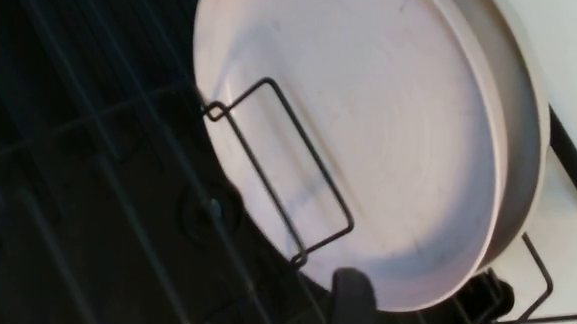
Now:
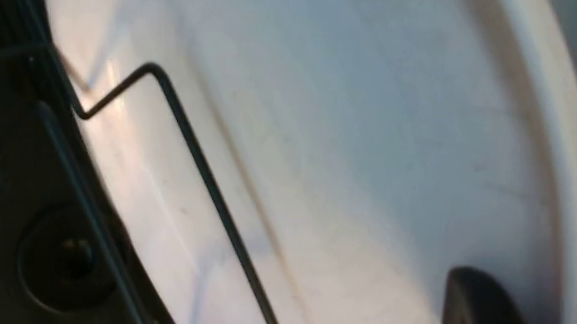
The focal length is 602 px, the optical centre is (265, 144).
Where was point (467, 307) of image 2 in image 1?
on the gripper
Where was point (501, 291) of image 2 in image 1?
on the gripper
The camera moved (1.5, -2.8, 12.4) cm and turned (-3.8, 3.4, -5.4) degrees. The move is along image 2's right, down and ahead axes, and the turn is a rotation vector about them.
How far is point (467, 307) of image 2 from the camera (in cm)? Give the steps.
In image 1: it moves with the camera, so can't triangulate
Estimated depth ≈ 9.6 cm
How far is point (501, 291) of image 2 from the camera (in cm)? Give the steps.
In image 1: it moves with the camera, so can't triangulate
Estimated depth ≈ 10.1 cm
